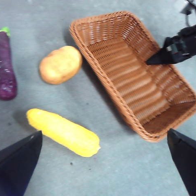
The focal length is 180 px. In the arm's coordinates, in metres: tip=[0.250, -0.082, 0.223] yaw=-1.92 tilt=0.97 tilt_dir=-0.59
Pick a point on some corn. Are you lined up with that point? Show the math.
Corn: at (63, 132)
Where the gripper would land if lowered vertically: (63, 182)
Offset right in the image ~ -0.014 m
Offset up in the image ~ 0.068 m
Image right, in the arm's axes = (cos(yaw), sin(yaw)) = (cos(-1.92), sin(-1.92)) = (-0.342, -0.940)
Image up, in the arm's axes = (-sin(yaw), cos(yaw)) = (0.940, -0.342)
Move = offset right * image right + offset up * image up = -0.014 * (-0.342, -0.940) + 0.068 * (0.940, -0.342) = (0.069, -0.010) m
New position = tip + move = (0.250, -0.082) + (0.069, -0.010) = (0.319, -0.092) m
Distance to move = sqrt(0.069**2 + (-0.010)**2) = 0.070 m
Lined up (within 0.02 m)? 0.070 >= 0.02, so no
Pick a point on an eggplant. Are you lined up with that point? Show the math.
Eggplant: at (3, 65)
Where the gripper would land if lowered vertically: (63, 182)
Offset right in the image ~ -0.132 m
Offset up in the image ~ 0.174 m
Image right, in the arm's axes = (cos(yaw), sin(yaw)) = (cos(-1.92), sin(-1.92)) = (-0.342, -0.940)
Image up, in the arm's axes = (-sin(yaw), cos(yaw)) = (0.940, -0.342)
Move = offset right * image right + offset up * image up = -0.132 * (-0.342, -0.940) + 0.174 * (0.940, -0.342) = (0.209, 0.065) m
New position = tip + move = (0.250, -0.082) + (0.209, 0.065) = (0.459, -0.017) m
Distance to move = sqrt(0.209**2 + 0.065**2) = 0.219 m
Lined up (within 0.02 m)? 0.219 >= 0.02, so no
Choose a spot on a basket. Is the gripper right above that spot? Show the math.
Basket: at (135, 73)
Where the gripper would land if lowered vertically: (63, 182)
Offset right in the image ~ 0.148 m
Offset up in the image ~ 0.258 m
Image right, in the arm's axes = (cos(yaw), sin(yaw)) = (cos(-1.92), sin(-1.92)) = (-0.342, -0.940)
Image up, in the arm's axes = (-sin(yaw), cos(yaw)) = (0.940, -0.342)
Move = offset right * image right + offset up * image up = 0.148 * (-0.342, -0.940) + 0.258 * (0.940, -0.342) = (0.192, -0.227) m
New position = tip + move = (0.250, -0.082) + (0.192, -0.227) = (0.442, -0.309) m
Distance to move = sqrt(0.192**2 + (-0.227)**2) = 0.297 m
Lined up (within 0.02 m)? 0.297 >= 0.02, so no
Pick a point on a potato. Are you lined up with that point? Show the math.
Potato: at (60, 64)
Where the gripper would land if lowered vertically: (63, 182)
Offset right in the image ~ -0.038 m
Offset up in the image ~ 0.192 m
Image right, in the arm's axes = (cos(yaw), sin(yaw)) = (cos(-1.92), sin(-1.92)) = (-0.342, -0.940)
Image up, in the arm's axes = (-sin(yaw), cos(yaw)) = (0.940, -0.342)
Move = offset right * image right + offset up * image up = -0.038 * (-0.342, -0.940) + 0.192 * (0.940, -0.342) = (0.193, -0.030) m
New position = tip + move = (0.250, -0.082) + (0.193, -0.030) = (0.443, -0.112) m
Distance to move = sqrt(0.193**2 + (-0.030)**2) = 0.195 m
Lined up (within 0.02 m)? 0.195 >= 0.02, so no
